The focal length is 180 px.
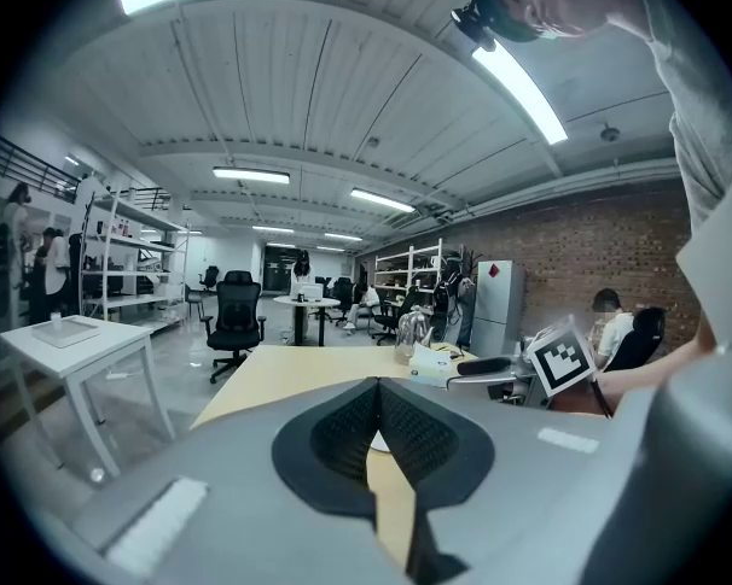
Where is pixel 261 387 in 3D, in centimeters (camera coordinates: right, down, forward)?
(-29.5, 26.7, 44.1)

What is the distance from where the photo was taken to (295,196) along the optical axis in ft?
11.49

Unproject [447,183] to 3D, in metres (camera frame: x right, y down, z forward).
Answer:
(1.343, -1.822, 2.603)

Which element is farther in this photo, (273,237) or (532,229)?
(273,237)

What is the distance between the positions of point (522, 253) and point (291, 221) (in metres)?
5.35

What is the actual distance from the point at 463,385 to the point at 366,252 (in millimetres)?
5335

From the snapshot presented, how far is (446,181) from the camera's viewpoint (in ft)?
8.34

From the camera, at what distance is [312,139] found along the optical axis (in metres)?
1.85

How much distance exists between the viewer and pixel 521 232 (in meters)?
2.18

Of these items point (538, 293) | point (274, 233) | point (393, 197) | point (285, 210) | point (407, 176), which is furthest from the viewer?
point (274, 233)

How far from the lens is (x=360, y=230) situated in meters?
5.06

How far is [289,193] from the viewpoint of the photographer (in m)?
3.37

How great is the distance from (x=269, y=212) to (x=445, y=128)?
4370 mm

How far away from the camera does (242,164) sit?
2.19 metres

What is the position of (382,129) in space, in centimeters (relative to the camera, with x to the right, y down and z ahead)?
(16.6, -187.0, 166.3)

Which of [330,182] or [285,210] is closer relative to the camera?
[330,182]

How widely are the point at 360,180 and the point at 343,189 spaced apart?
538 mm

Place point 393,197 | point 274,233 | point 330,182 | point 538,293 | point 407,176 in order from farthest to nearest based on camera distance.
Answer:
point 274,233 > point 393,197 > point 330,182 > point 407,176 > point 538,293

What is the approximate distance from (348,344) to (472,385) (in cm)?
288.4

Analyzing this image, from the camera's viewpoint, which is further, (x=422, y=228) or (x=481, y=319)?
(x=422, y=228)

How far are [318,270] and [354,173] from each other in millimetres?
3505

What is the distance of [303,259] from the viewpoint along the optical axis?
263.0 centimetres

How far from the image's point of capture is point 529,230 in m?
2.06
